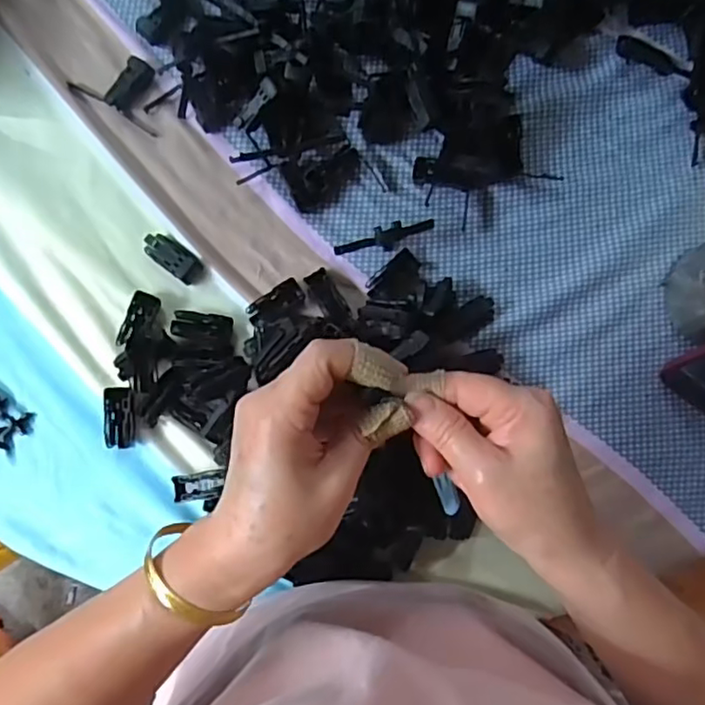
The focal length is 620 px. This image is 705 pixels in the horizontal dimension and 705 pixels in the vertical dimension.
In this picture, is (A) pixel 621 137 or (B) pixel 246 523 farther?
(A) pixel 621 137

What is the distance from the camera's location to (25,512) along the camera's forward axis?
0.490m

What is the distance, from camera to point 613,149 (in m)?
0.531

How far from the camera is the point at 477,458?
27.6 cm

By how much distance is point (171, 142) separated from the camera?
51.8 cm

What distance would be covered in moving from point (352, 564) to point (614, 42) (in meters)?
0.489

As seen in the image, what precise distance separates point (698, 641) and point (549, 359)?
0.847 ft

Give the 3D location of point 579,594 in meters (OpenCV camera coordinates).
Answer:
(0.102, 0.109, 0.277)

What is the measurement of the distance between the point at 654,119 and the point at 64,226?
50.7 cm

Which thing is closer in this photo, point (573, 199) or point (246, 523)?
point (246, 523)

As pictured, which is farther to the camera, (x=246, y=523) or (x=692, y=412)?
(x=692, y=412)

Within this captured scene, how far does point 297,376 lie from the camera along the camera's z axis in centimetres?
26.6

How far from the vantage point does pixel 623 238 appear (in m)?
0.522

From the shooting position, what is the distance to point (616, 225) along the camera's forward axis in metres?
0.524

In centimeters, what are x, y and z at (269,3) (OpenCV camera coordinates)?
(-6.7, -28.4, 50.0)

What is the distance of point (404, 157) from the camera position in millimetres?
521

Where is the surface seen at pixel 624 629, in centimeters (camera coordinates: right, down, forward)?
(12.1, 12.3, 27.4)

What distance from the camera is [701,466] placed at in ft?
1.650

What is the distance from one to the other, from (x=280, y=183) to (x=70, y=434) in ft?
0.868

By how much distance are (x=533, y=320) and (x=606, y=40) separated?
0.841ft

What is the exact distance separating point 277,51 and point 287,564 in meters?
0.401
